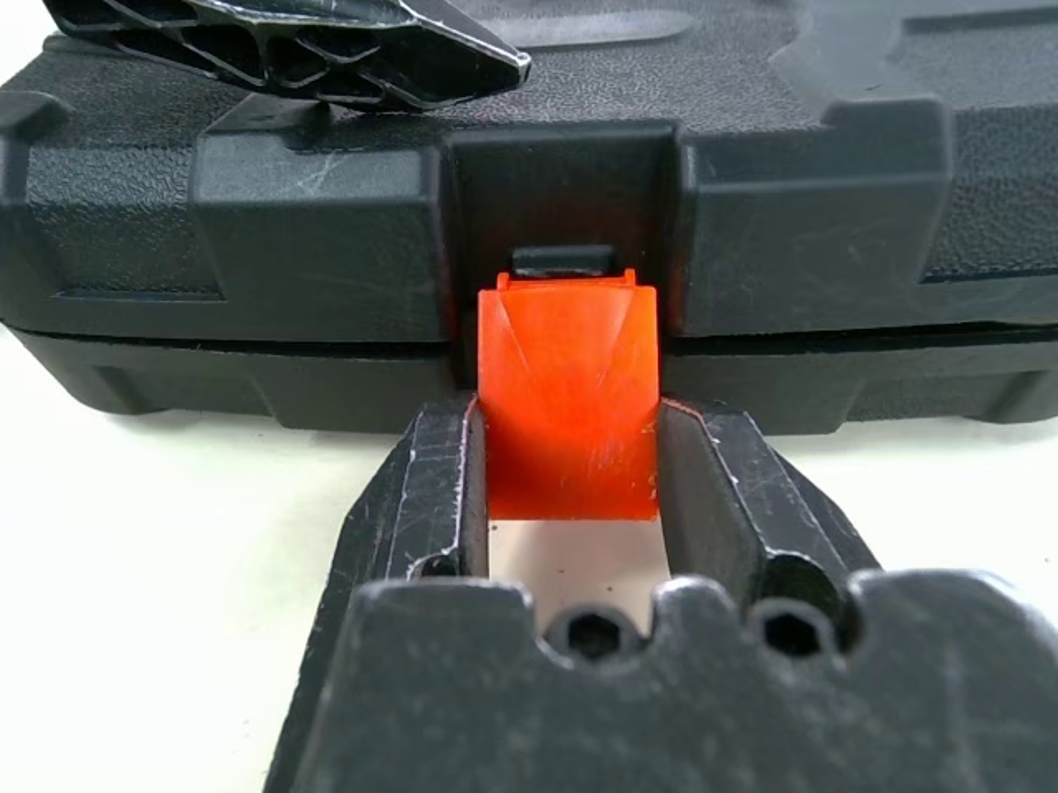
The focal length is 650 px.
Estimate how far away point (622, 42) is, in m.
0.124
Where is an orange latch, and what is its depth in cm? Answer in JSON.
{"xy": [567, 347], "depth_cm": 9.9}
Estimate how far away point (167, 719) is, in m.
0.101
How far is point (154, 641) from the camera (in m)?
0.110
